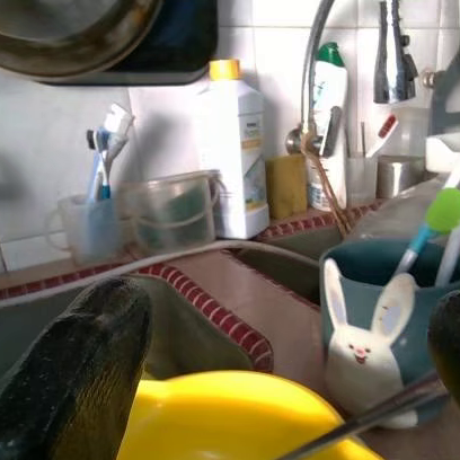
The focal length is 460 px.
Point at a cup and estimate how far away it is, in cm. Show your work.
Position in the image: (91, 226)
Edge pixels: (77, 195), (87, 263)
Apparent span = √((87 - 77)² + (263 - 195)²) = 69 px
Real span ≈ 9.0 cm
Distance from the camera = focal length · real span / apparent span = 460 · 9.0 / 69 = 60.0 cm
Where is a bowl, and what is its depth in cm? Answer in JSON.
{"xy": [202, 427], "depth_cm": 22.8}
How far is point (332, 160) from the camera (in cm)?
70.7
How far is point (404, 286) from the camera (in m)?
0.22
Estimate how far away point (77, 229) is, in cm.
54.5
